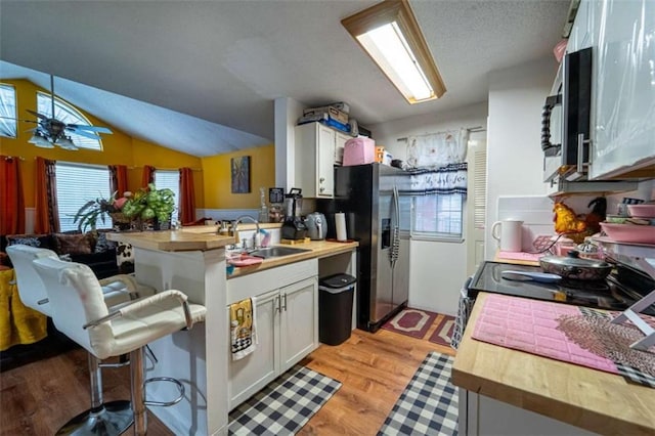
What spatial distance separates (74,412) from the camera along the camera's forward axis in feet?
5.13

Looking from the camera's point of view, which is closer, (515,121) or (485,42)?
(485,42)

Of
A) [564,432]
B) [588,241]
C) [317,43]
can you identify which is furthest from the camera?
[317,43]

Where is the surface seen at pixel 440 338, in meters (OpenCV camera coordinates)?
(1.03, 1.09, 2.45)

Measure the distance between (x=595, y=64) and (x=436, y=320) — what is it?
2530mm

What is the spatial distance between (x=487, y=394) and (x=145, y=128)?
7.02 metres

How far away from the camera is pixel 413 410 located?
157 cm

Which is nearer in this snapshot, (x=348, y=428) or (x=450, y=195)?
(x=348, y=428)

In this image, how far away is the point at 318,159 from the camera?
2.58 metres

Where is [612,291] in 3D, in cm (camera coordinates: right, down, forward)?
(107, 27, 101)

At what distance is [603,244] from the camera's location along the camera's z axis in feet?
3.98

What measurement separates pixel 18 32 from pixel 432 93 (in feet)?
9.58

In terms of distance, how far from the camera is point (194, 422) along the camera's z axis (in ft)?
4.46

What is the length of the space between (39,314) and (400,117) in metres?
3.80

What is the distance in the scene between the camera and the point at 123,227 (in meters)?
1.77

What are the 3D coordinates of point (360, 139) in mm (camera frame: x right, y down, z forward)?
(326, -767, 2645)

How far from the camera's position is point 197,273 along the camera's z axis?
128 centimetres

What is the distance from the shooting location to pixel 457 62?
201 cm

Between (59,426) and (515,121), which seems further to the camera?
(515,121)

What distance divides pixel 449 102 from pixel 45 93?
23.2ft

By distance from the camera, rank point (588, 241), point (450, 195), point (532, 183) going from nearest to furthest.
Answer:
point (588, 241), point (532, 183), point (450, 195)

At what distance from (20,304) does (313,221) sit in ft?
7.70

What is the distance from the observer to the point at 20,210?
4.65 m
